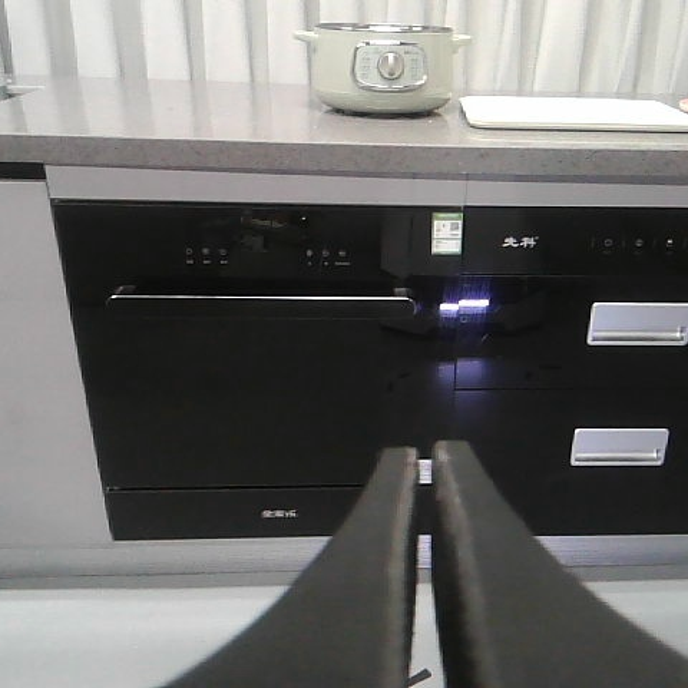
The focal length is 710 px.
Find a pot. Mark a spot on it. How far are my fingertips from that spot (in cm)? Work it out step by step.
Where the fingertips would meet: at (421, 490), depth ≈ 12.0 cm
Pot: at (370, 68), depth ≈ 112.3 cm
Forward = object depth - fingertip depth = 112.3 - 12.0 = 100.3 cm
Right of the fingertips ≈ -7.8 cm
Down from the fingertips ≈ -41.9 cm
Straight-line distance = √(forward² + right² + down²) = √(100.3² + (-7.8)² + (-41.9)²) = 109.0 cm
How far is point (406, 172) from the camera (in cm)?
101.2
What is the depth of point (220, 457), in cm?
119.6
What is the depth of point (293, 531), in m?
1.277
